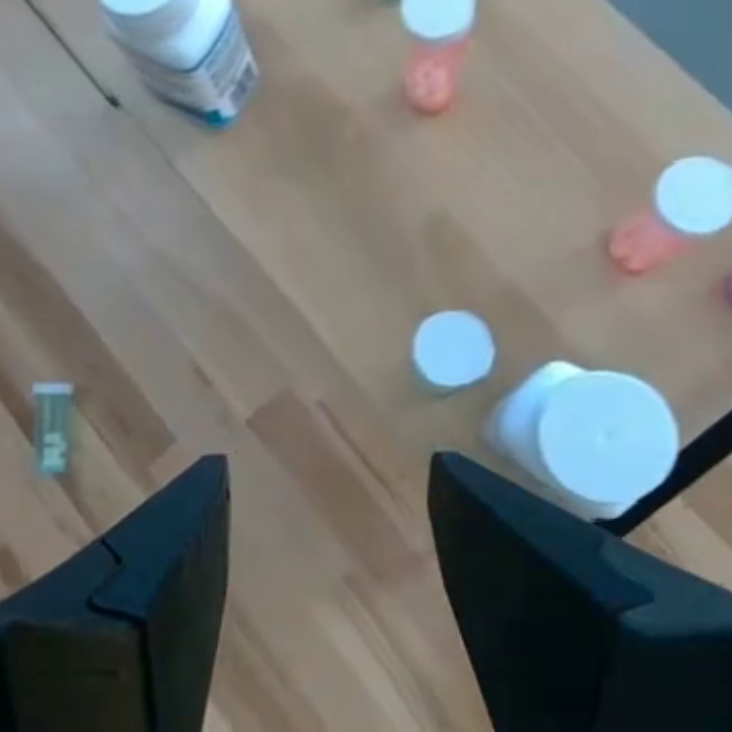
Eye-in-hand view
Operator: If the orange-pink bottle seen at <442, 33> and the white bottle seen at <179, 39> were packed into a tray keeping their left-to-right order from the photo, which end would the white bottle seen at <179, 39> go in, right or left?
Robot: Left
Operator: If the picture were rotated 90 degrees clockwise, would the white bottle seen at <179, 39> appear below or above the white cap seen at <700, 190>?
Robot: Above
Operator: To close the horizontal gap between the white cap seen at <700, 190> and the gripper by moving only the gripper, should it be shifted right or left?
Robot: Right
